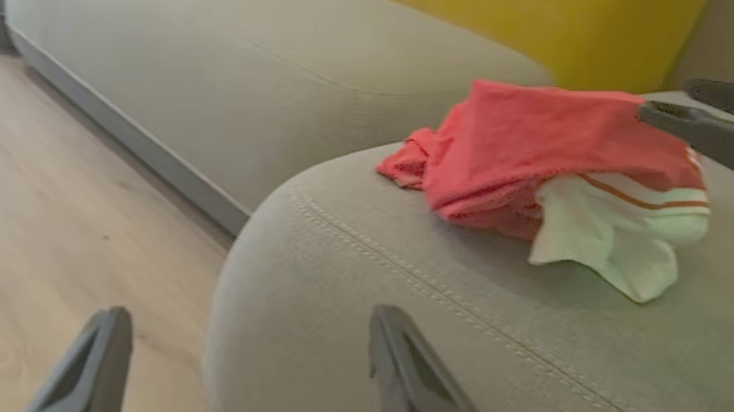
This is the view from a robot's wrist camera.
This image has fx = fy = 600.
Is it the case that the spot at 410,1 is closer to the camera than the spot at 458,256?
No
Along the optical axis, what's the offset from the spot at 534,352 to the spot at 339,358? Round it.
6 cm
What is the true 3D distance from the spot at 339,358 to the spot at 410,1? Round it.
105 cm
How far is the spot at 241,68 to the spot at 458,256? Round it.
55 cm
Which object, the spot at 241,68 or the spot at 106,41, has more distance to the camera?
The spot at 106,41
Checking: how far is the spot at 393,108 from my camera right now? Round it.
77 cm
